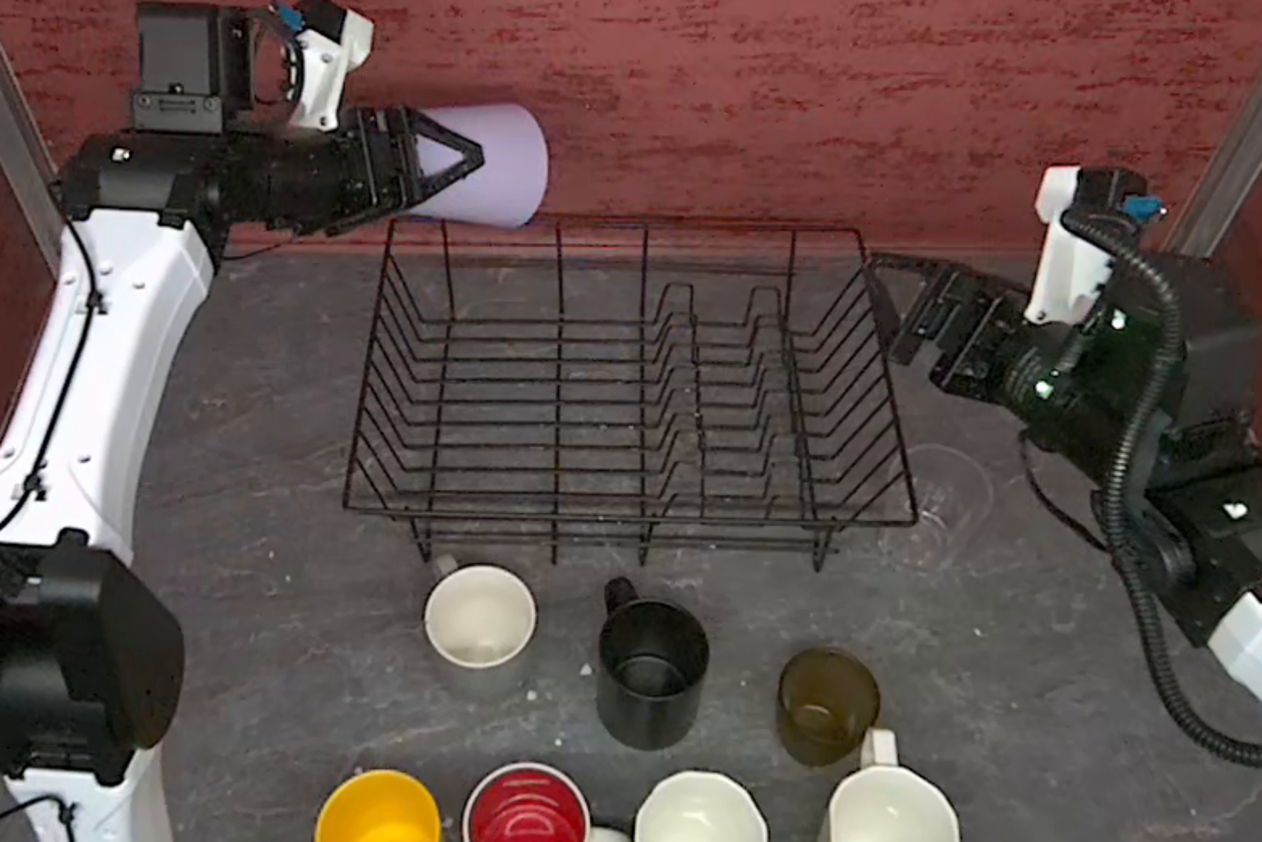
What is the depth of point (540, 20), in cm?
105.0
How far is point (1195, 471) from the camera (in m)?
0.569
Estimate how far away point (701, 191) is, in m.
1.209
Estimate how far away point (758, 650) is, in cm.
95.6
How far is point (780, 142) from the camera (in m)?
1.161
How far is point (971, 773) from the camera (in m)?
0.894
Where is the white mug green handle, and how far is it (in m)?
(703, 833), 0.818 m
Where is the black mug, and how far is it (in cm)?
(651, 655), 91.3 cm
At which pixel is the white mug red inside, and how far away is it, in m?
(531, 831), 0.856 m
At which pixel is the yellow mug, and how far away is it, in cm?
(379, 834), 84.0 cm
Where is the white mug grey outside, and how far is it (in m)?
(474, 613), 0.909 m
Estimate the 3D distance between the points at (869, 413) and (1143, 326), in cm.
46.5
